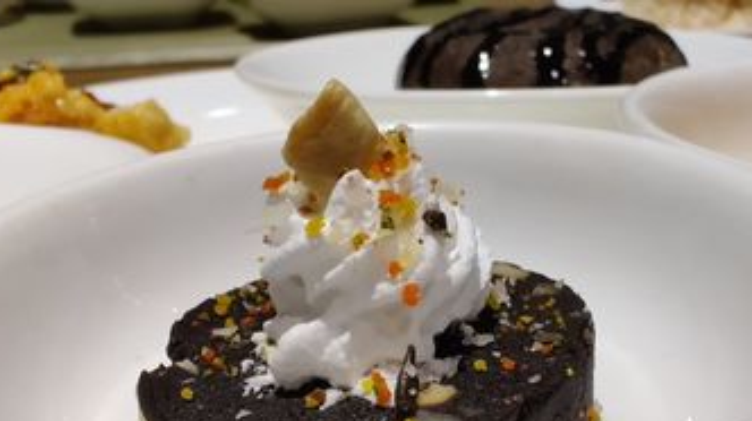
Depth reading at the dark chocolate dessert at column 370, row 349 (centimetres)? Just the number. 20.9
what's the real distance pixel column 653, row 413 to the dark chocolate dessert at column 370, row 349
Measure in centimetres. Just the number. 4.3
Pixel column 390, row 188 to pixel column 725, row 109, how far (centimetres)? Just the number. 11.0
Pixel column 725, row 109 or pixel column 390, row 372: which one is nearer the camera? pixel column 390, row 372
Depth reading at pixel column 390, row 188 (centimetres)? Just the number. 21.3
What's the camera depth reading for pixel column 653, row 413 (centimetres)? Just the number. 22.7
